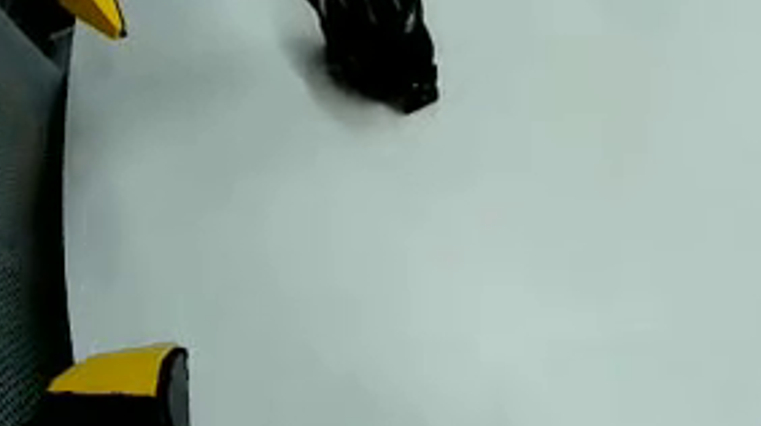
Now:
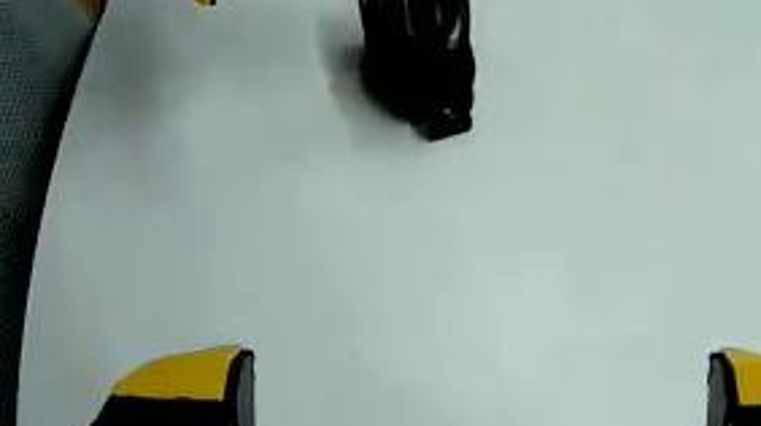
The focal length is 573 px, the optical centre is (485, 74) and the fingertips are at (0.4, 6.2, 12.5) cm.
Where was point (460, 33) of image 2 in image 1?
[415, 18]
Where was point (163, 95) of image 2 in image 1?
[147, 121]
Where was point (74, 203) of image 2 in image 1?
[83, 240]
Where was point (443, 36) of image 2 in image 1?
[402, 21]
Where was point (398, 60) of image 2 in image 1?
[365, 48]
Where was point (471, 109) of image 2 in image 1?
[436, 81]
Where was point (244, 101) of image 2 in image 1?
[227, 111]
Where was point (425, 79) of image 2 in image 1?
[392, 61]
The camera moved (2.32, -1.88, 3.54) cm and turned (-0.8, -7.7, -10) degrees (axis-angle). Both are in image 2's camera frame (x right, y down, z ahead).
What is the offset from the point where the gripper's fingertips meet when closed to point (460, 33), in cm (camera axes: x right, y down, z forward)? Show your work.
In image 1: (415, 18)
Lens distortion: small
Without the rotation = (415, 18) rotated by (0.8, 7.7, 10) degrees = (503, 6)
Disparity in x = 503 - 460 = 43 px
Pixels from centre = 503 - 485 = 18 px
Depth = (focal length * move right - pixels from centre * move ahead) / disparity = (573 * 2.32 - 18 * 3.54) / 43 = (1329.36 - 63.72) / 43 = 1265.64 / 43 = 29.4 cm
Right of the camera = (x - centre x) * depth / focal length = (460 - 485) * 29.4 / 573 = -1.3 cm
Down from the camera = (y - centre y) * depth / focal length = (33 - 74) * 29.4 / 573 = -2.1 cm
From the fingertips = (right, down, depth) - fingertips = (-1.3, -2.1, 29.4) - (0.4, 6.2, 12.5) = (-1.7, -8.3, 16.9) cm
Would the fingertips close on that exact spot? no
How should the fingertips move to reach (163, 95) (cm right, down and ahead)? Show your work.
In image 1: (147, 121)
Lens distortion: significant, but it mostly cancels in the depth
Without the rotation = (147, 121) rotated by (0.8, 7.7, 10) degrees = (241, 61)
Disparity in x = 241 - 163 = 78 px
Pixels from centre = 241 - 485 = -244 px
Depth = (focal length * move right - pixels from centre * move ahead) / disparity = (573 * 2.32 - (-244) * 3.54) / 78 = (1329.36 - (-863.76)) / 78 = 2193.12 / 78 = 28.1 cm
Right of the camera ~ -17.8 cm
Down from the camera ~ 1.2 cm
From the fingertips = (right, down, depth) - fingertips = (-17.8, 1.2, 28.1) - (0.4, 6.2, 12.5) = (-18.2, -5.0, 15.6) cm
Would the fingertips close on that exact spot? no
